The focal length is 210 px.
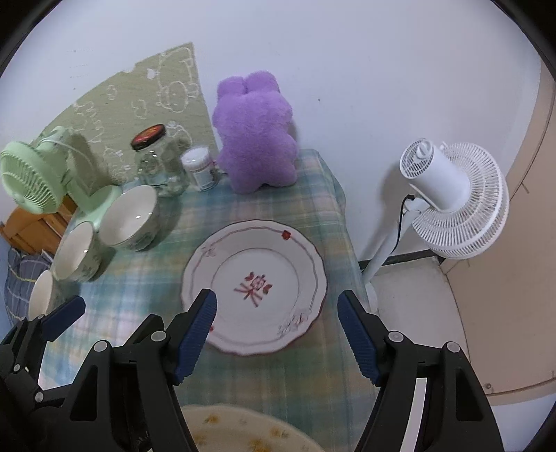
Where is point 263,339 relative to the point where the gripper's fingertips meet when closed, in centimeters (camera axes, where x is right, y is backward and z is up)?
(-1.6, -8.3, -7.2)

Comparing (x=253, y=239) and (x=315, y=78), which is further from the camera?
(x=315, y=78)

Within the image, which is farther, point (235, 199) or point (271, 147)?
point (235, 199)

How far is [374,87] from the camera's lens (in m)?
0.34

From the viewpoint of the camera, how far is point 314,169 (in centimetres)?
40.2

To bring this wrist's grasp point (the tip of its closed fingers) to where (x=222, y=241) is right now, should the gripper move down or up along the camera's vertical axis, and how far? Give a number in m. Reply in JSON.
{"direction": "up", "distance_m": 0.032}

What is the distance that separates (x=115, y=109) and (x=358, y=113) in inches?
21.31

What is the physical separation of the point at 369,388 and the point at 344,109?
19.41 inches

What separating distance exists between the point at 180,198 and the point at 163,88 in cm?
23.8

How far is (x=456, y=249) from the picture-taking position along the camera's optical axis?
325 millimetres

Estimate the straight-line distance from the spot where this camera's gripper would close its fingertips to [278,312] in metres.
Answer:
0.13

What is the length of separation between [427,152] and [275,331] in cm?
39.2

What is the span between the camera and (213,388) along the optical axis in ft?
0.65

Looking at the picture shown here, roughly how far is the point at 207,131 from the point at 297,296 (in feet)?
1.25

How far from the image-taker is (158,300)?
0.27m

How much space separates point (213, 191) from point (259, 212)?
0.373ft

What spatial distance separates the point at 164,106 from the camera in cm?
33.8

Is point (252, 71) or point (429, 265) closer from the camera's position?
point (252, 71)

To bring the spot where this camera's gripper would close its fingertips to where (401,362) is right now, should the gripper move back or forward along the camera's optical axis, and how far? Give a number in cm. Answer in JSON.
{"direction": "back", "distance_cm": 7.2}

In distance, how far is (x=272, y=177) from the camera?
1.161 feet

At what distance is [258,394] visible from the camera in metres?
0.19

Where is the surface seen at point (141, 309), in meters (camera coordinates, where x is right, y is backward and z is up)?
(-0.203, -0.262, -0.108)

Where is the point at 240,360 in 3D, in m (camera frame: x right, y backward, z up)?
(-0.042, -0.220, -0.143)

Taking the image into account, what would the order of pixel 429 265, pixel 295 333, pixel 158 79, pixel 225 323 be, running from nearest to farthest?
pixel 295 333, pixel 225 323, pixel 158 79, pixel 429 265

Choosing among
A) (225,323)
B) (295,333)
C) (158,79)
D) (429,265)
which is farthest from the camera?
(429,265)

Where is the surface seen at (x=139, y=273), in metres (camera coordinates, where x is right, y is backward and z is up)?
(-0.226, -0.299, -0.058)

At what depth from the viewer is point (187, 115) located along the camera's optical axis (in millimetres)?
367
